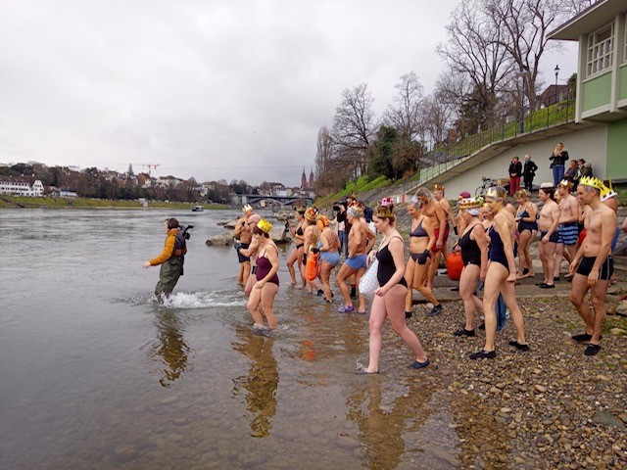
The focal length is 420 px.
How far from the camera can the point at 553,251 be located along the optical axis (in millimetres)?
7898

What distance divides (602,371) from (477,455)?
201 centimetres

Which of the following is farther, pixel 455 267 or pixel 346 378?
pixel 455 267

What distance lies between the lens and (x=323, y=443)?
3.60m

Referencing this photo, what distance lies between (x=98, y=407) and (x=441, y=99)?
42.8 meters

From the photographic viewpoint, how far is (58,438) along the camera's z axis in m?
3.81

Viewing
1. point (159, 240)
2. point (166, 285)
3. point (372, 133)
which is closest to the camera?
point (166, 285)

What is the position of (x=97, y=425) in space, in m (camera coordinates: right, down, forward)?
(-2.05, 1.81, 4.02)

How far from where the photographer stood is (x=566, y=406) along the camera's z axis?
3830 millimetres

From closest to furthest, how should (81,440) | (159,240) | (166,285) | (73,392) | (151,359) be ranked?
(81,440)
(73,392)
(151,359)
(166,285)
(159,240)

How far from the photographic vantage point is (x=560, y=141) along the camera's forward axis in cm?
1697

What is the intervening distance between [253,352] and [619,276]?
716 cm

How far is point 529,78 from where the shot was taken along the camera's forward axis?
1144 inches

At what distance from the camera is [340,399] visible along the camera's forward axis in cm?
434

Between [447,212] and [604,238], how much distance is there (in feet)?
9.78

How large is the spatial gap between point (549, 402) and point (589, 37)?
631 inches

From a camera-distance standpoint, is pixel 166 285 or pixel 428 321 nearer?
pixel 428 321

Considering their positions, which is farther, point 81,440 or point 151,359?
point 151,359

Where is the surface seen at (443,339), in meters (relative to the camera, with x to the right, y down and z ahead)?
(1.76, 1.42, 5.74)

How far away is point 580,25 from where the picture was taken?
1479 centimetres

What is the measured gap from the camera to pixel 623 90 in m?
13.3

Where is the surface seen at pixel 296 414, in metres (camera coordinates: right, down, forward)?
(-0.17, 1.74, 4.09)

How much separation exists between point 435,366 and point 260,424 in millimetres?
2197
